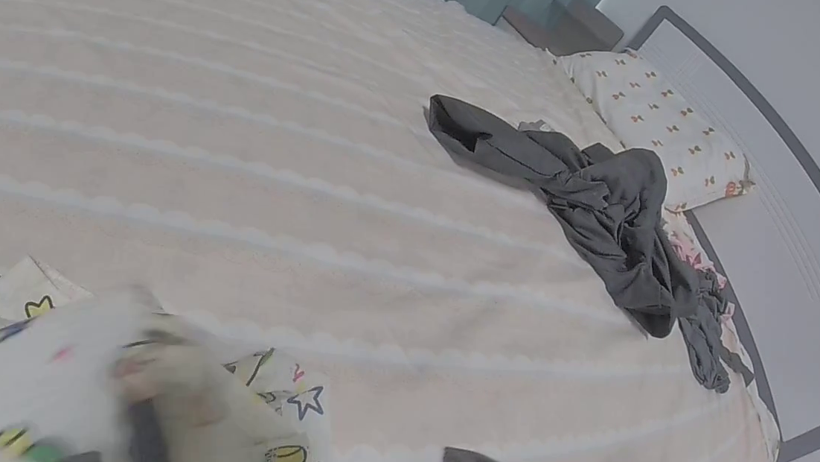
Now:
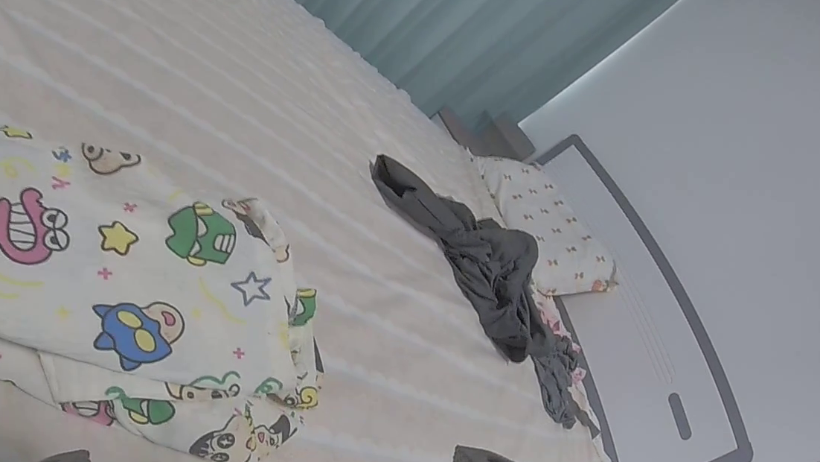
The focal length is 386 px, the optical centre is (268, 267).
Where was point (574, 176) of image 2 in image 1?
[677, 57]
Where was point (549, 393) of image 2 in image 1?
[698, 355]
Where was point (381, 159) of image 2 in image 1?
[436, 101]
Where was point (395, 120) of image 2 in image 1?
[450, 40]
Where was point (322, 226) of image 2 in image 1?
[359, 237]
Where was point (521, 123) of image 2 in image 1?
[600, 5]
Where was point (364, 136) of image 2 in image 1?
[411, 75]
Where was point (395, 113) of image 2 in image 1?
[448, 32]
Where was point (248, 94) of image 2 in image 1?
[231, 74]
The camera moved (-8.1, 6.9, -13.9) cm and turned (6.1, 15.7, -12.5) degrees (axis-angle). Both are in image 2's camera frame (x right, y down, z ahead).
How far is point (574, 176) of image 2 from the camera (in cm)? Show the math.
In image 1: (677, 57)
Lens distortion: too large to triangulate
Estimated depth ≈ 140.9 cm
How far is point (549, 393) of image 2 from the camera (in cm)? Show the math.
In image 1: (698, 355)
Lens distortion: too large to triangulate
Estimated depth ≈ 73.3 cm
